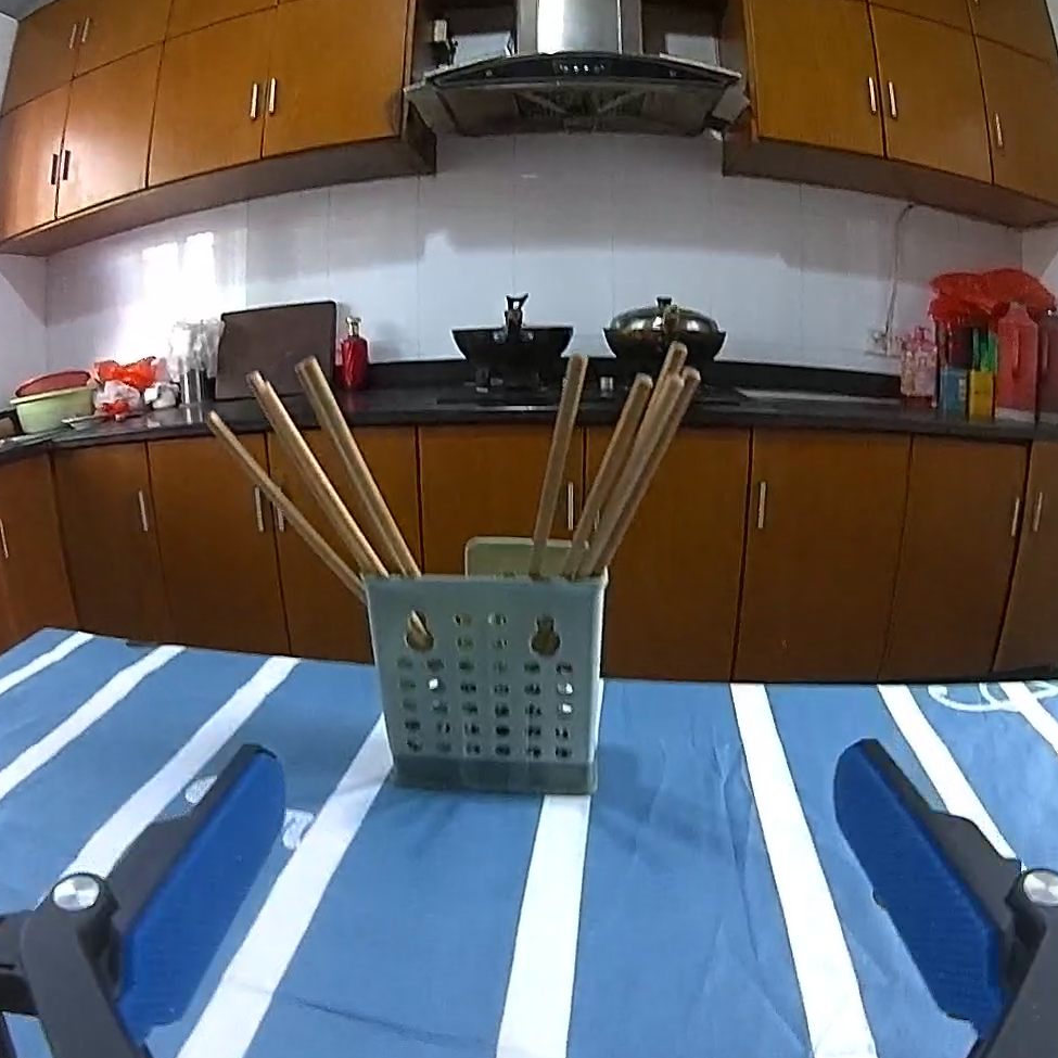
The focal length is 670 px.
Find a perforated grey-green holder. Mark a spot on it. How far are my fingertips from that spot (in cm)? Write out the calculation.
Where the fingertips would meet: at (567, 750), depth ~ 12.9 cm
Perforated grey-green holder: at (495, 689), depth ~ 37.9 cm
Forward = object depth - fingertip depth = 37.9 - 12.9 = 25.0 cm
Right of the fingertips ~ -3.9 cm
Down from the fingertips ~ 3.4 cm
Straight-line distance = sqrt(forward**2 + right**2 + down**2) = sqrt(25.0**2 + (-3.9)**2 + 3.4**2) = 25.5 cm
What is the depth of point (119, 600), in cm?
163.8
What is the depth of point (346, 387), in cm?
193.6
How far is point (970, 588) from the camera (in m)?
1.559
